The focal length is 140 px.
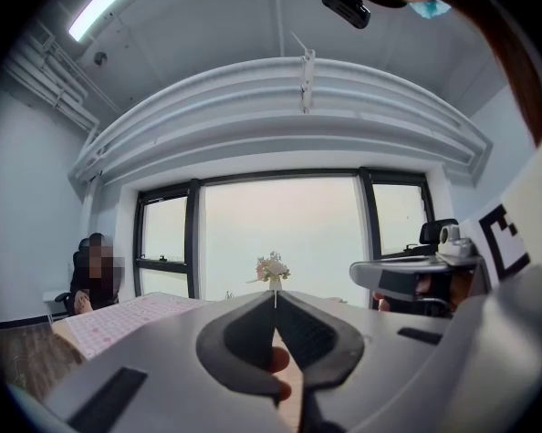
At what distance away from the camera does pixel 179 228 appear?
1339 millimetres

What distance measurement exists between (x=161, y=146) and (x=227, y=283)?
147.1 cm

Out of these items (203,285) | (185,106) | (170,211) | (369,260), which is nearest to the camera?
(185,106)

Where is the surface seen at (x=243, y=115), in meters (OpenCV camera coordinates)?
(-0.205, -0.739, 0.876)

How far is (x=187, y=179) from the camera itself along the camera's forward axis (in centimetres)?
132.3

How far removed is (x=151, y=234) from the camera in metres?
1.388

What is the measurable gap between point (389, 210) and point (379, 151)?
590mm

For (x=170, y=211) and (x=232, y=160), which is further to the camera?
(x=170, y=211)

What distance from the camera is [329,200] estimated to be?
1235mm

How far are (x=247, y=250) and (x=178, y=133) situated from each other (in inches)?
46.90

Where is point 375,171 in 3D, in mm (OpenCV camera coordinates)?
(1047, -463, 1160)

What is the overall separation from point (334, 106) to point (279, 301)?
1.157 meters

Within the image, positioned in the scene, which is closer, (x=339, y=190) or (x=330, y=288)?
(x=330, y=288)

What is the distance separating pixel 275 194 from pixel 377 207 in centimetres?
101.1

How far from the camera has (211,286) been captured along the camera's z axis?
3.953 feet

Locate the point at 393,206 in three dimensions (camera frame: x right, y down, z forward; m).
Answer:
(1.247, -0.116, 1.123)

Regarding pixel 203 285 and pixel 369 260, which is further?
pixel 203 285

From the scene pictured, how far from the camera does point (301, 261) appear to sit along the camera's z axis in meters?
1.158

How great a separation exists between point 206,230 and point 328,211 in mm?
1199

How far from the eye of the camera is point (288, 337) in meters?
0.082

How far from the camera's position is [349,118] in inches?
34.94

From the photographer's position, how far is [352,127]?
3.140ft

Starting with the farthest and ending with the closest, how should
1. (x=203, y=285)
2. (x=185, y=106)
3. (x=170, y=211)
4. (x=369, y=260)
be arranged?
1. (x=170, y=211)
2. (x=203, y=285)
3. (x=369, y=260)
4. (x=185, y=106)
